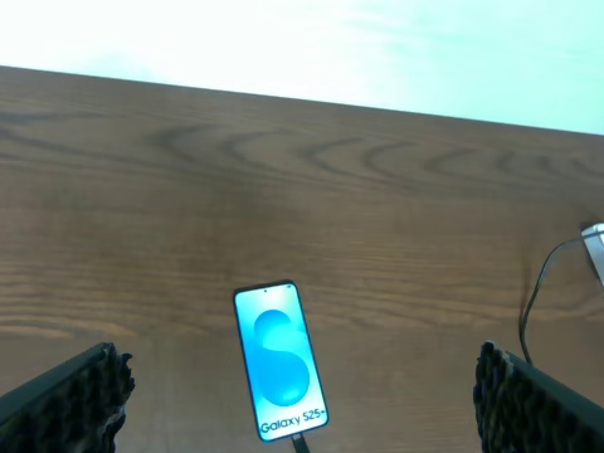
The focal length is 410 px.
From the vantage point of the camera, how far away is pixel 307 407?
0.426 meters

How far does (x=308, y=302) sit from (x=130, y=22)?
0.401 meters

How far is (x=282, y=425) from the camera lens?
0.413 m

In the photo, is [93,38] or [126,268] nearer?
[126,268]

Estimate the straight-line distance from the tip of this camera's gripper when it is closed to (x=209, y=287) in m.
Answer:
0.388

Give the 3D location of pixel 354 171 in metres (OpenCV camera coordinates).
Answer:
(0.075, -0.079, 0.589)

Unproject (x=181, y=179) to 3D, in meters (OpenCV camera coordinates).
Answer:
(-0.152, -0.060, 0.521)

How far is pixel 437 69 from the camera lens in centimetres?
59.7

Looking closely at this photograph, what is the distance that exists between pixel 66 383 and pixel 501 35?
2.104ft

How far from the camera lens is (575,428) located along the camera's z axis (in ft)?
0.207

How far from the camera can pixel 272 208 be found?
53.2 centimetres

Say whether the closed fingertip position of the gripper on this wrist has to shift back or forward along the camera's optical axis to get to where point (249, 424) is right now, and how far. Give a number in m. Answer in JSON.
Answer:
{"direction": "forward", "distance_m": 0.318}

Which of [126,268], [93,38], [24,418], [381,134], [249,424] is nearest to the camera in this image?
[24,418]

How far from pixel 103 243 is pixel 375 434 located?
0.366m

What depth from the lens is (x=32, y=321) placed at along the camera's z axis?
1.348 ft

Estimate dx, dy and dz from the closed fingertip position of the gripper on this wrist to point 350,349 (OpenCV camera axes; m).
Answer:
(0.056, 0.108, 0.377)

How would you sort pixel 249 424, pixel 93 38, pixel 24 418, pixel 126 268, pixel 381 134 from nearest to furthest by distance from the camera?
pixel 24 418
pixel 249 424
pixel 126 268
pixel 93 38
pixel 381 134

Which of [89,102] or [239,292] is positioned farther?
[89,102]

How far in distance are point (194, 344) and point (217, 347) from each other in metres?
0.024

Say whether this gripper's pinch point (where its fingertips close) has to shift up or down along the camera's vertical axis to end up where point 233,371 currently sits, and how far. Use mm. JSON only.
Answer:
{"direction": "down", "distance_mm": 120}

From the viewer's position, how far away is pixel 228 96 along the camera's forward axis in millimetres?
599

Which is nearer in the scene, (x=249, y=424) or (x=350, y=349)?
(x=249, y=424)

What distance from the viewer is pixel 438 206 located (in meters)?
0.597

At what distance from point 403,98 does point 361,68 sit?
10.0 centimetres

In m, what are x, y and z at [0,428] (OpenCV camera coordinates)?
(-0.045, 0.030, 0.061)

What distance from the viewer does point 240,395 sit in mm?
424

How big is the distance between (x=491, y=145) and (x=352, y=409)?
0.489 metres
